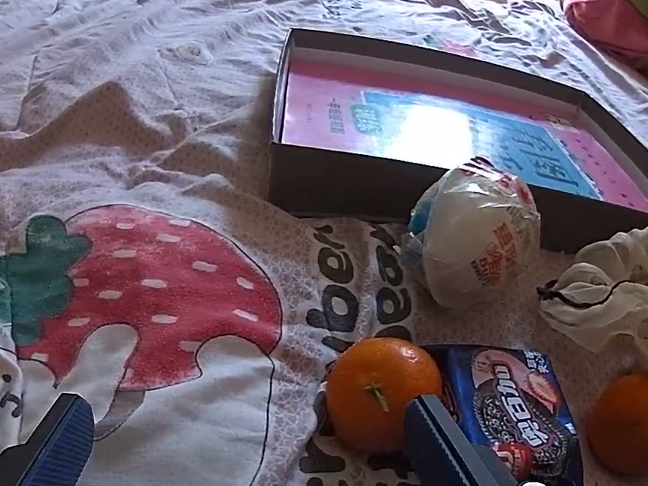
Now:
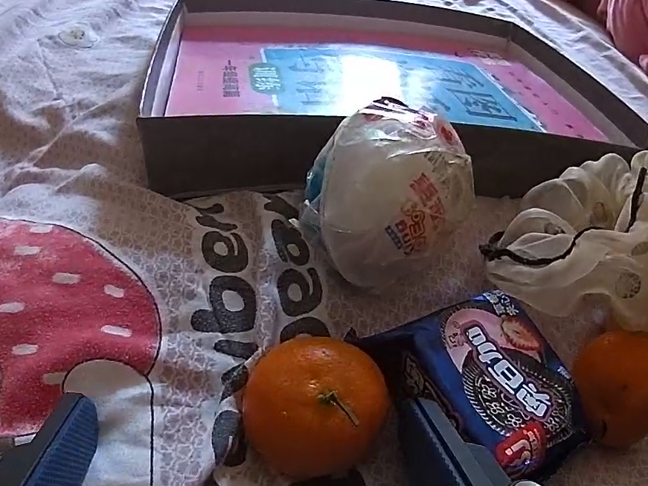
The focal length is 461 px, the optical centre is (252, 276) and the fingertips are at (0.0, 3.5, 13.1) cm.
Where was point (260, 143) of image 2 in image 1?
[367, 179]
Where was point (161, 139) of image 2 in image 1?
[288, 164]
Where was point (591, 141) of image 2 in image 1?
[640, 212]
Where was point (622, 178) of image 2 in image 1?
out of view
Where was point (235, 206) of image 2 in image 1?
[343, 230]
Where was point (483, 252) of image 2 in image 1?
[539, 293]
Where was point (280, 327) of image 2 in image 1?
[374, 331]
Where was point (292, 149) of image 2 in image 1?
[391, 188]
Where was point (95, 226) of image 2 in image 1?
[227, 228]
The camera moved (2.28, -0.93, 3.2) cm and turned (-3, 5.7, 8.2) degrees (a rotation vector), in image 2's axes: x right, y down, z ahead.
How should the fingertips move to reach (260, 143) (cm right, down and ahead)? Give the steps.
In image 1: (367, 179)
Lens distortion: too large to triangulate
Estimated depth: about 16.9 cm
Right of the camera = (x - centre x) * depth / focal length = (260 - 252) * 16.9 / 461 = 0.3 cm
Down from the camera = (y - centre y) * depth / focal length = (143 - 276) * 16.9 / 461 = -4.9 cm
From the fingertips = (right, down, depth) - fingertips = (0.3, -4.9, 16.9) - (0.0, 3.5, 13.1) = (0.3, -8.4, 3.8) cm
Would the fingertips close on that exact spot? no
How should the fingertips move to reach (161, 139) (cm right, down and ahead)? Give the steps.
In image 1: (288, 164)
Lens distortion: too large to triangulate
Estimated depth: about 16.6 cm
Right of the camera: about -3.4 cm
Down from the camera: about -5.2 cm
From the fingertips = (right, down, depth) - fingertips = (-3.4, -5.2, 16.6) - (0.0, 3.5, 13.1) = (-3.4, -8.7, 3.5) cm
Would the fingertips close on that exact spot? no
